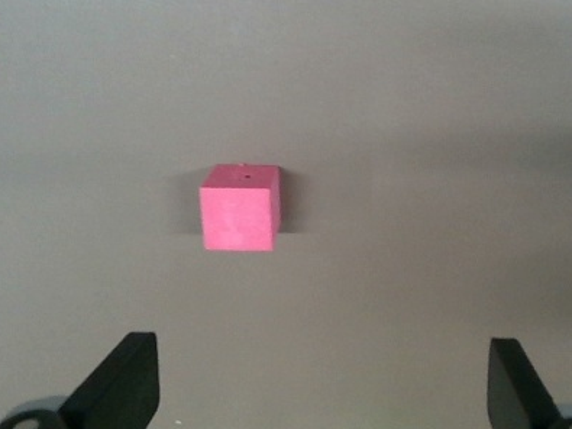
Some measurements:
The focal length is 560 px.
**Question:** Would you say the pinkish-red cube at (x=241, y=194) sits to the left of the claw? Return JSON.
**Answer:** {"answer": true}

**Question:** So if the arm pushes the gripper 200 millimeters forward, do the fingertips end up past the pinkish-red cube at (x=241, y=194) or not? Return JSON.
**Answer:** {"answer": false}

